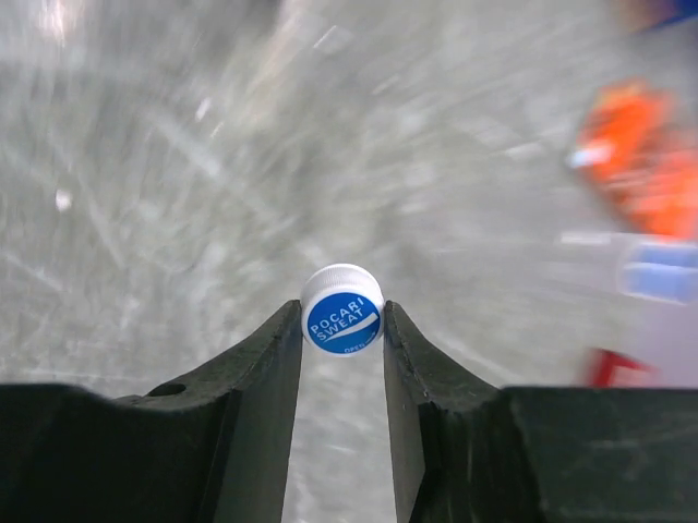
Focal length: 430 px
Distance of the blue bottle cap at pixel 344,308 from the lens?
Looks like 136 millimeters.
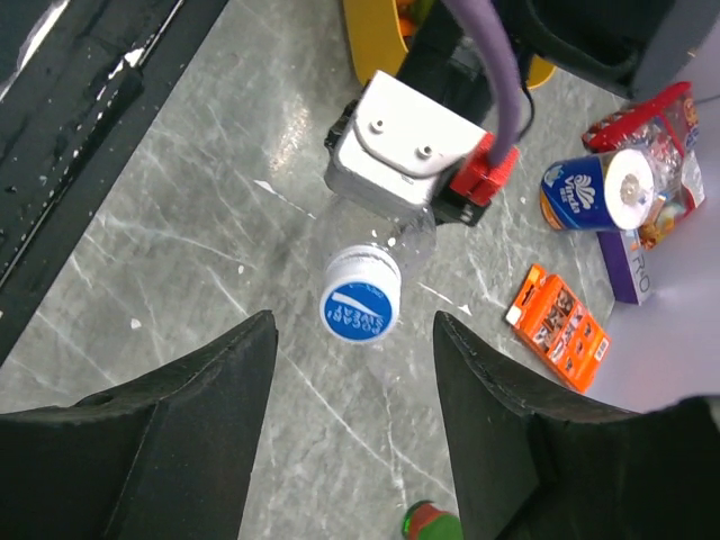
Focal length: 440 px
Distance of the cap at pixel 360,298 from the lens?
Looks like 160 millimeters.
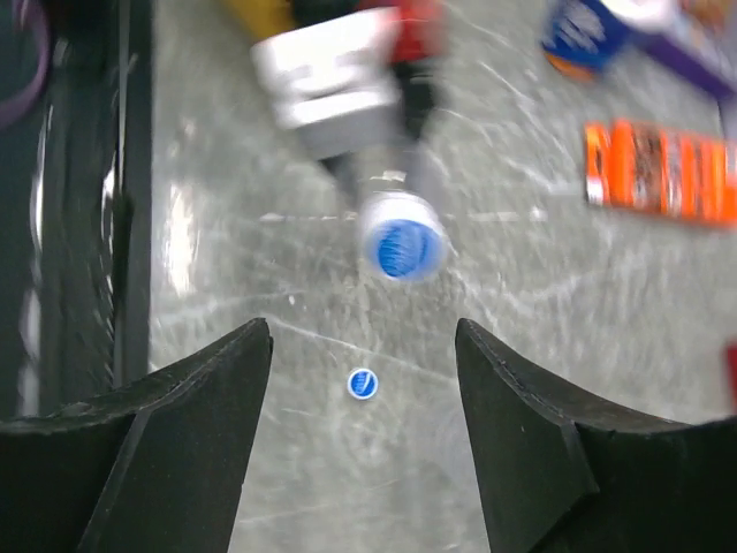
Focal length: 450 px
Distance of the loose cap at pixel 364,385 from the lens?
Looks like 441 millimeters.
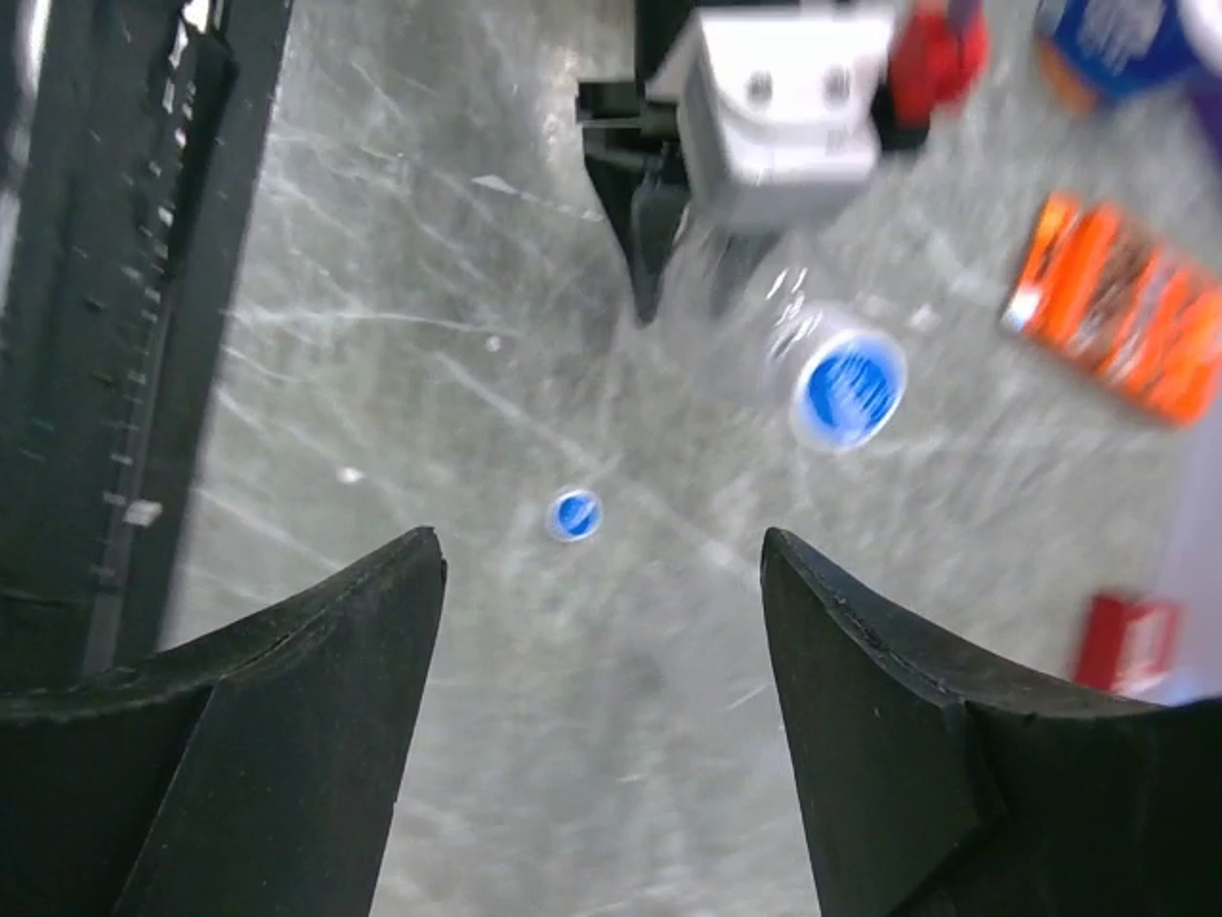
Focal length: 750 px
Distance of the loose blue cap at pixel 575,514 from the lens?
Looks like 443 millimeters.
